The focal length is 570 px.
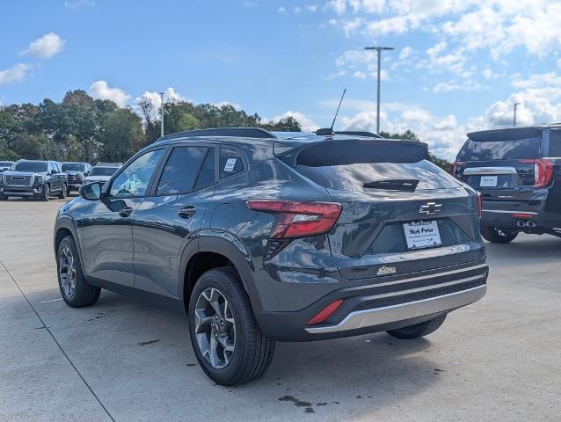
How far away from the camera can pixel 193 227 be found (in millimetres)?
4031

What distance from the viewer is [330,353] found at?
14.9ft

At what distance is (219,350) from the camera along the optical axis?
397 centimetres

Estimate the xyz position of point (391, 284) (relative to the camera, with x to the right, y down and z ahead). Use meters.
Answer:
(0.68, 0.45, 3.51)

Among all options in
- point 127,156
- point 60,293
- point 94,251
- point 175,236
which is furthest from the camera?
point 127,156

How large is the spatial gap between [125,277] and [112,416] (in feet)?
5.66

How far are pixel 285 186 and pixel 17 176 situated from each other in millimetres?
22705

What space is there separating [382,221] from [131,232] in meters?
2.30

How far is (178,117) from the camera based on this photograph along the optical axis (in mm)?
71375

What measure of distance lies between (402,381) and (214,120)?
3015 inches

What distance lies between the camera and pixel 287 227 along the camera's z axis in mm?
3395

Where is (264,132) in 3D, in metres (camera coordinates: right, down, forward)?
(-0.12, -0.58, 4.20)

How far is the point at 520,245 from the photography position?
10.3 m

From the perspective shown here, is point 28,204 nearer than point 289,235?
No

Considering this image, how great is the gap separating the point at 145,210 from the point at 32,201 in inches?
865

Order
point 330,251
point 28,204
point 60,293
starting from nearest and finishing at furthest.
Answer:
1. point 330,251
2. point 60,293
3. point 28,204

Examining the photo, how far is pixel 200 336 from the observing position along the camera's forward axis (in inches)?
160

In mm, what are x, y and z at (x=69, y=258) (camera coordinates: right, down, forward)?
(-2242, 499, 6055)

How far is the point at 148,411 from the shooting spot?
11.4 ft

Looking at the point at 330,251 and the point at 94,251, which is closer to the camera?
the point at 330,251

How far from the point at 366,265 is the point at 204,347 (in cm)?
137

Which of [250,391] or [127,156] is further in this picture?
[127,156]

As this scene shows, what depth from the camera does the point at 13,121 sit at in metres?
76.4
